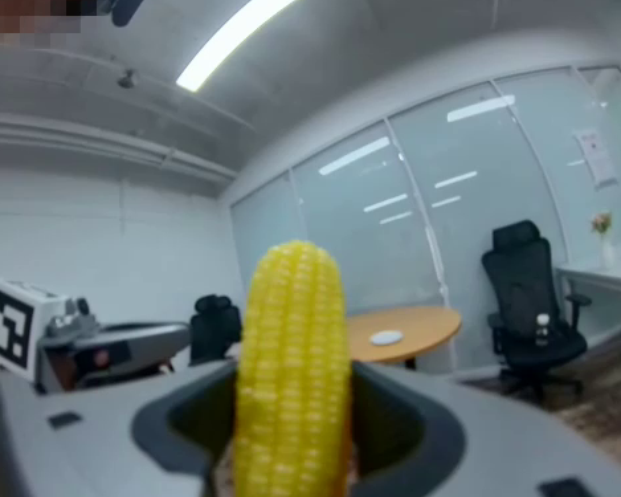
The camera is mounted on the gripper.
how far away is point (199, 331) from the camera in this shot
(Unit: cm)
163 cm.
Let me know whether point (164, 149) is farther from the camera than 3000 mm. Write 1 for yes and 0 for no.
0
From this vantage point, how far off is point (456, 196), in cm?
Depth: 132 cm.
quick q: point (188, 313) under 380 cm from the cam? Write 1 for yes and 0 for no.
1
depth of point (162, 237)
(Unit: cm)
Roughly 187 cm.
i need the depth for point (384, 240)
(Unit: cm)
The depth is 160 cm.
